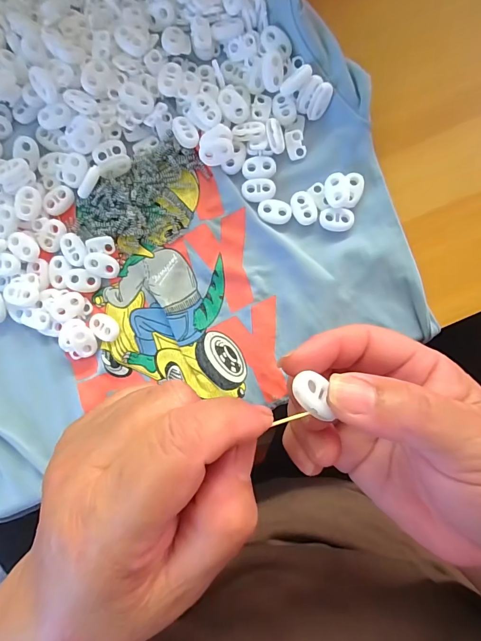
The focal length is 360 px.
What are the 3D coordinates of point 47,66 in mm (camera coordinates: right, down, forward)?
(-124, -164, 233)

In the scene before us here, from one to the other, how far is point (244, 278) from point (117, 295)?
0.086 metres

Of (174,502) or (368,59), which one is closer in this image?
(174,502)

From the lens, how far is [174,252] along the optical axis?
245 mm

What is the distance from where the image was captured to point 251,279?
0.240 m

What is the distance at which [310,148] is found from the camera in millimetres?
243

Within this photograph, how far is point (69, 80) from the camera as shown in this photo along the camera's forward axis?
234 mm

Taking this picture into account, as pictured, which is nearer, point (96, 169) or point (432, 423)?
point (432, 423)

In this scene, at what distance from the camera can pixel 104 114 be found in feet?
0.782

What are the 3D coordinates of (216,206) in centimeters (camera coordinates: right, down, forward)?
(-1.7, -7.8, 24.7)

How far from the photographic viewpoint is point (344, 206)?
0.235 metres

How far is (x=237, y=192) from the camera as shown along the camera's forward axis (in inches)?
9.54

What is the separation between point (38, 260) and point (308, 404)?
0.674ft

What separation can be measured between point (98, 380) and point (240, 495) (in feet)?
0.503

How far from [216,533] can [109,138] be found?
9.51 inches

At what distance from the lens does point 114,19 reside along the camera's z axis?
24.2 cm

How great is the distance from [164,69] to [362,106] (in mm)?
130

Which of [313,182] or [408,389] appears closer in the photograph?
[408,389]

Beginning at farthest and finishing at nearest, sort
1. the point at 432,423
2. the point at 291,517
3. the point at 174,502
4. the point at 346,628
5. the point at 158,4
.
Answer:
the point at 291,517
the point at 158,4
the point at 346,628
the point at 432,423
the point at 174,502

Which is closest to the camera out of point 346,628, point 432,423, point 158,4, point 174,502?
point 174,502

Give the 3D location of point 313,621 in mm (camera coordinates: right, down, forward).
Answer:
(42, 175, 210)

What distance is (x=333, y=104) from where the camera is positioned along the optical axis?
0.776ft

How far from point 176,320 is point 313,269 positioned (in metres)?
0.097
